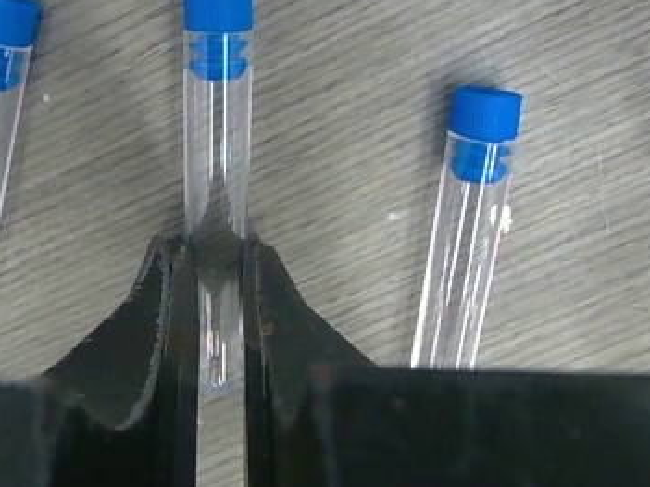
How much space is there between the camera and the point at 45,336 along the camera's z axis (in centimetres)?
15.5

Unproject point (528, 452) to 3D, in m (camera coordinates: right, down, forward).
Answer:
(0.009, 0.009, 0.035)

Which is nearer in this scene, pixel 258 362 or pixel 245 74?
pixel 258 362

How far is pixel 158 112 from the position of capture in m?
0.140

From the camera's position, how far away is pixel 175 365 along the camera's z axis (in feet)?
0.285

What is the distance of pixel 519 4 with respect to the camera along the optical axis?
14.0 centimetres

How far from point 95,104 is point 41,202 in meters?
0.024

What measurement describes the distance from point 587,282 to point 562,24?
2.17 inches

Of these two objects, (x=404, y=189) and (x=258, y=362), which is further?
(x=404, y=189)

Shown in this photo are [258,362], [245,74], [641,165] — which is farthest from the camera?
[641,165]

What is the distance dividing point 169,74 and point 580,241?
0.301ft

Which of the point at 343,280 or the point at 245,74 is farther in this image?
the point at 343,280

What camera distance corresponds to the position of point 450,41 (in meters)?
0.142

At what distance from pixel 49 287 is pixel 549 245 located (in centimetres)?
10.6

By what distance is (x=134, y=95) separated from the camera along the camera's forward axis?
13.9 centimetres

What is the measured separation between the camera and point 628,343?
17.0 cm

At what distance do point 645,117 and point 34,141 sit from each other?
12.3 centimetres

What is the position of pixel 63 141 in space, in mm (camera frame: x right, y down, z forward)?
(-52, -20, 140)

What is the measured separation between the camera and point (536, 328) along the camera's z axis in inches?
6.54

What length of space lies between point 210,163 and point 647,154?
0.088m

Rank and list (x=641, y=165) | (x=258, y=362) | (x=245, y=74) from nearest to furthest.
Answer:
(x=258, y=362), (x=245, y=74), (x=641, y=165)

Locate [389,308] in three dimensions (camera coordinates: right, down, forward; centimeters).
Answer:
(1.3, 1.4, 16.1)

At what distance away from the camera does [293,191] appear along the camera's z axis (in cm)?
14.9
